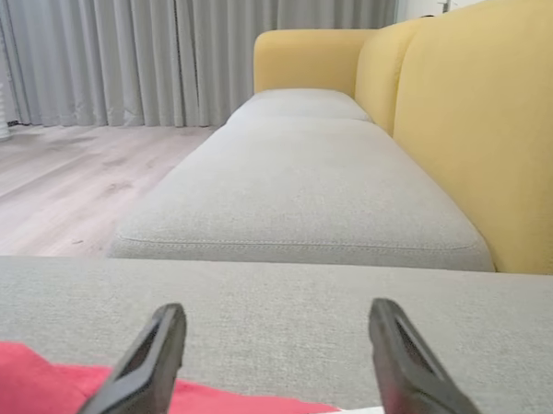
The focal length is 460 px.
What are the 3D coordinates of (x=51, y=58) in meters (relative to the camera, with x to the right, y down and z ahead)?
(-1.762, -1.152, 3.738)

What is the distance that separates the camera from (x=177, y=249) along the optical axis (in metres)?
0.622

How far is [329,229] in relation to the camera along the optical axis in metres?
0.631

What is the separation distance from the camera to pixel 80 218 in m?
1.704

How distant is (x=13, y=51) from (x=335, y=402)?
14.025 ft

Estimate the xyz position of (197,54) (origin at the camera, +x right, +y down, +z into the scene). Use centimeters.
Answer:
(-60.0, -114.6, 368.7)

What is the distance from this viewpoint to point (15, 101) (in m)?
3.840

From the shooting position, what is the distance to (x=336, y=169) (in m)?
0.877

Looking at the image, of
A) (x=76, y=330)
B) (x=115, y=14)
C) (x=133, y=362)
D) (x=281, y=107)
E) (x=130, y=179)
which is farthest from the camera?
(x=115, y=14)

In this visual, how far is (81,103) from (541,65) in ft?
12.437

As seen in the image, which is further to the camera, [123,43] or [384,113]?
[123,43]

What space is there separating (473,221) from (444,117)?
33.1cm

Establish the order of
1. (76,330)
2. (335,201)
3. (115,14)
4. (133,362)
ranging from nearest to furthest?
(133,362) → (76,330) → (335,201) → (115,14)

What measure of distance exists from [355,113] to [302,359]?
1.626m

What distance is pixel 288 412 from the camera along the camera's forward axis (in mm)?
211

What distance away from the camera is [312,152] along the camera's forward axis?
3.323 ft

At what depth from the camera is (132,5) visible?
3.594 metres

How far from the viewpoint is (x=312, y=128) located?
1337mm

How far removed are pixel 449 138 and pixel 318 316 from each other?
73.3 cm

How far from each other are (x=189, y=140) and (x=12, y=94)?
5.594ft

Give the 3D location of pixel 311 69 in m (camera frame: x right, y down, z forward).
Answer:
(0.207, -0.787, 2.806)

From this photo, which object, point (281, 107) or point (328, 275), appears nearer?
point (328, 275)

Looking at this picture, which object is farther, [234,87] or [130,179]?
[234,87]
